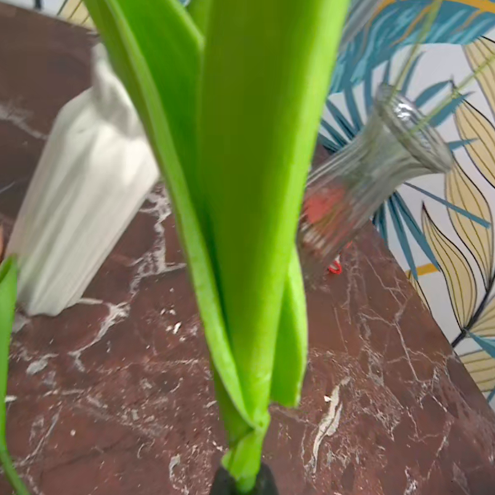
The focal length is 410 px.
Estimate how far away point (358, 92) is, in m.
0.84
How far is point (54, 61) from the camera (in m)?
0.46
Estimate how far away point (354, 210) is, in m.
0.41
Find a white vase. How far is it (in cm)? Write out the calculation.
Position in the image: (93, 180)
Opposite edges: (38, 165), (132, 216)
Size in the image = √((132 - 38)² + (216 - 165)²) = 107 px
True size ≈ 5.7 cm
Distance from the camera = focal length × true size / size in the image = 410 × 5.7 / 107 = 21.8 cm
